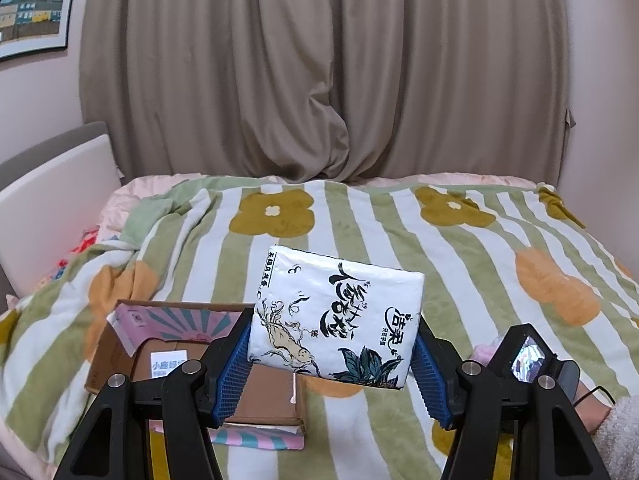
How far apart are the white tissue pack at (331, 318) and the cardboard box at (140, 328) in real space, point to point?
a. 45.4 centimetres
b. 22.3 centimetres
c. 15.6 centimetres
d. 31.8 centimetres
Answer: a. 45.4 centimetres
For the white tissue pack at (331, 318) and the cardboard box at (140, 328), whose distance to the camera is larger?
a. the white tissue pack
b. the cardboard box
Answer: b. the cardboard box
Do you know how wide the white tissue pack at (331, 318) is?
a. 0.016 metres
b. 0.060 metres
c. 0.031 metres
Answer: b. 0.060 metres
